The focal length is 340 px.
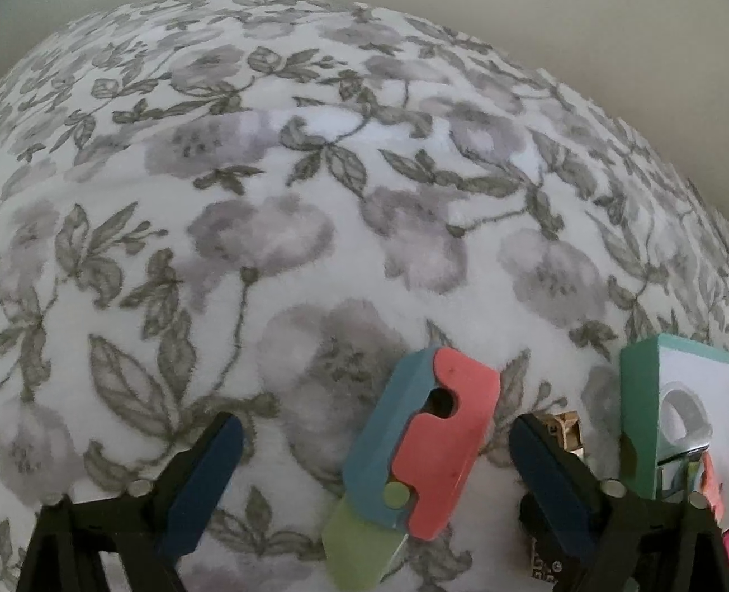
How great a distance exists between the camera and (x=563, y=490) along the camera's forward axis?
68mm

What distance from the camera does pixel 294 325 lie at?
0.458 feet

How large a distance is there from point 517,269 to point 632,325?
0.309ft

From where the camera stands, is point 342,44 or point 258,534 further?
point 342,44

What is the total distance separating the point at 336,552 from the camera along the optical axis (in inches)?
3.93

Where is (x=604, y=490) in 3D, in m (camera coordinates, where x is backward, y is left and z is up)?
(-0.061, -0.061, -0.048)

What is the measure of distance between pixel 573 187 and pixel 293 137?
190mm

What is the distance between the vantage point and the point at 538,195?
0.629 ft

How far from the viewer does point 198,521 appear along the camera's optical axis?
0.068 m

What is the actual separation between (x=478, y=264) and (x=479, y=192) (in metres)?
0.049

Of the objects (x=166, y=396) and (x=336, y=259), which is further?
(x=336, y=259)

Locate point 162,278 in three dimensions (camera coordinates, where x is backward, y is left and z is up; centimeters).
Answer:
(-13.8, 9.2, 1.0)

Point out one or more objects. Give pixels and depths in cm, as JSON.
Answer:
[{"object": "flowered cloth", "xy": [264, 217], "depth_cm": 15.7}]

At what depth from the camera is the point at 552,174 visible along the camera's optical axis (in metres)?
0.202

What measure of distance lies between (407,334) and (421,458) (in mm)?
55

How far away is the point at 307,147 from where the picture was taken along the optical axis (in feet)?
0.582

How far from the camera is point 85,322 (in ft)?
0.404

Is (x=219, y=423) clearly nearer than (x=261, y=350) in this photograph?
Yes
